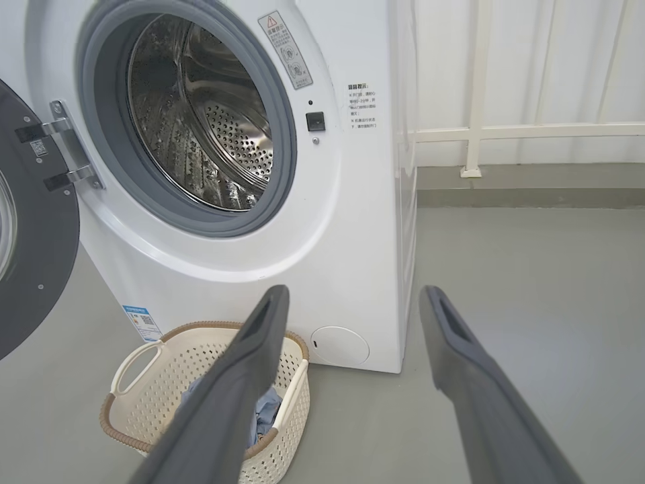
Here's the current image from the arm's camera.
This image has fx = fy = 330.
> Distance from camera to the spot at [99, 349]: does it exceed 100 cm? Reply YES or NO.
NO
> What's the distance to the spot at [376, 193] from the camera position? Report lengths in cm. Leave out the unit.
39.3
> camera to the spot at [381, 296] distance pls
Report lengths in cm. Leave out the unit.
47.8
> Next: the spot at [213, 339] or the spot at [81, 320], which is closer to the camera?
spot at [213, 339]
